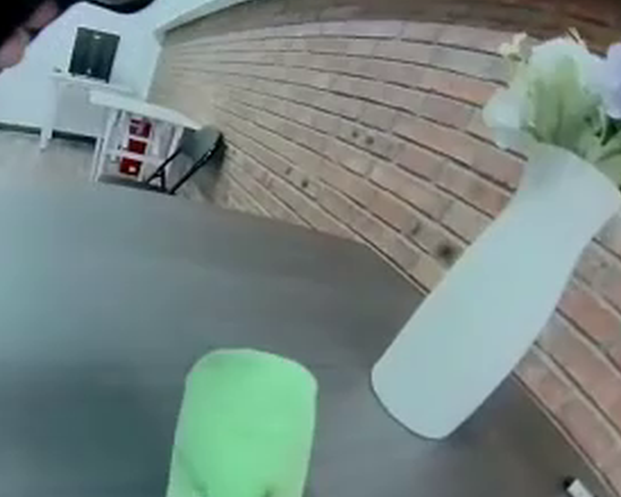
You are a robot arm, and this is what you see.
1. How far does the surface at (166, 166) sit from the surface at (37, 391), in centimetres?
182.6
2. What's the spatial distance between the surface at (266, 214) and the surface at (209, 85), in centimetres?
117.9
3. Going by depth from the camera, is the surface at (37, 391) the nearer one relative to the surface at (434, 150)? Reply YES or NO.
YES
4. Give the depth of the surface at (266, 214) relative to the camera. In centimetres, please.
116.6
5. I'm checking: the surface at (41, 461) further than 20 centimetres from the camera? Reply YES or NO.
NO
